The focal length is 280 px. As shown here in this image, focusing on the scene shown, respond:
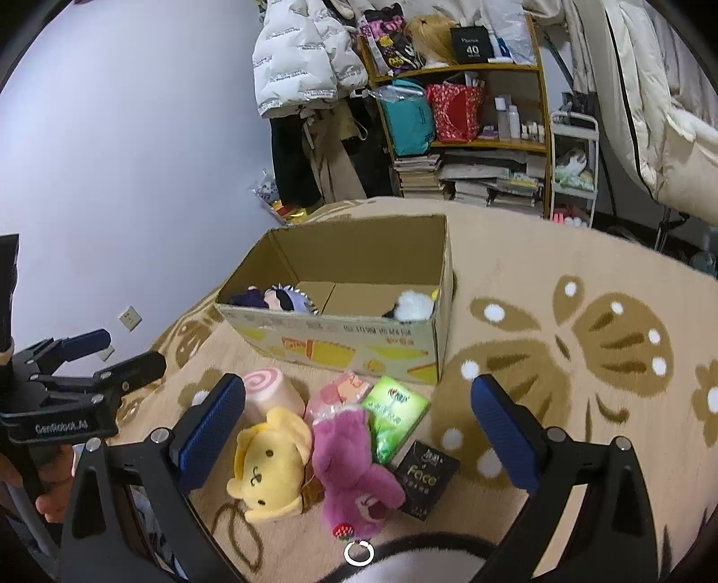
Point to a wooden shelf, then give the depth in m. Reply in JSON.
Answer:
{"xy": [509, 145], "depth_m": 0.835}

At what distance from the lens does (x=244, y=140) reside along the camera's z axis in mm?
1132

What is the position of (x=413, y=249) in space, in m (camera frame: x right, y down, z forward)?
(0.067, -0.057, 0.324)

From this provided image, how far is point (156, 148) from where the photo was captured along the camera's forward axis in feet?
2.728

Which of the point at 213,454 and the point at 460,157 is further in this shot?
the point at 460,157

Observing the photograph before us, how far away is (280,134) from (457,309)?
110.6 cm

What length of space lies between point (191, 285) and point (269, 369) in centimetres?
113.6

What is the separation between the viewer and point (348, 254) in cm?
36.5

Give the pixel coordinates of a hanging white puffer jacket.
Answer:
(305, 58)

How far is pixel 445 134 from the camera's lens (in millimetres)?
939

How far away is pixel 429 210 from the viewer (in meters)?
0.555

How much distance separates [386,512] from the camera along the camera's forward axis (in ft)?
0.542

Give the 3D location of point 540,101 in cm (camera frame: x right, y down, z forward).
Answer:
(77.0, -82.6, 75.0)

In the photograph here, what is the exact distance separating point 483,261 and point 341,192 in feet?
3.326

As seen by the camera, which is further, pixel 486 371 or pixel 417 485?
pixel 486 371

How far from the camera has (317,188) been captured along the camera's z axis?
1218mm

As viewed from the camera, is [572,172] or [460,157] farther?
[460,157]

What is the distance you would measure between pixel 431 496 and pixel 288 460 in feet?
0.397

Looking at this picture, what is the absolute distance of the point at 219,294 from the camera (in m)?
0.297
